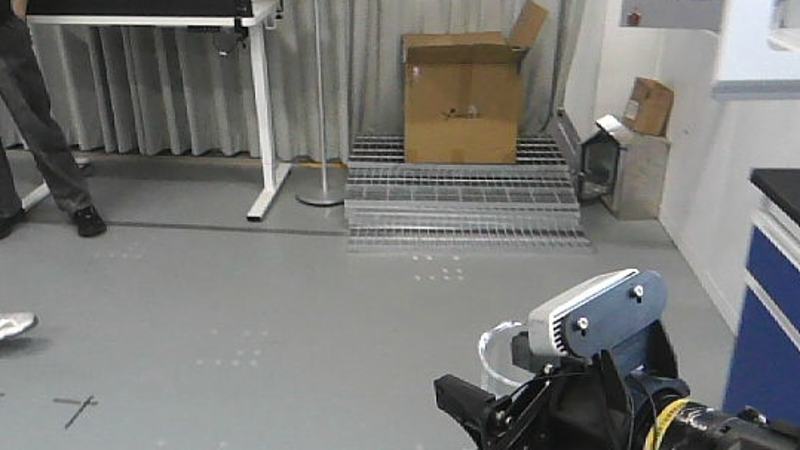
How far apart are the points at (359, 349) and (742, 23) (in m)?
1.378
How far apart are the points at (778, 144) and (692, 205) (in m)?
0.672
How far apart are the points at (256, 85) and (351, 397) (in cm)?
174.2
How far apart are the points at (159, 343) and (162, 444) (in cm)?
48.4
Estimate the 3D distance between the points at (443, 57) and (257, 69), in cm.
81.3
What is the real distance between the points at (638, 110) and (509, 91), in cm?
55.2
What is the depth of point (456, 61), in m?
3.064
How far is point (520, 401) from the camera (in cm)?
41.9
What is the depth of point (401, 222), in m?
3.060
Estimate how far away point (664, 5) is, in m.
2.321
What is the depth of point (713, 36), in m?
1.498
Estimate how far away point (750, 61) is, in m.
1.517
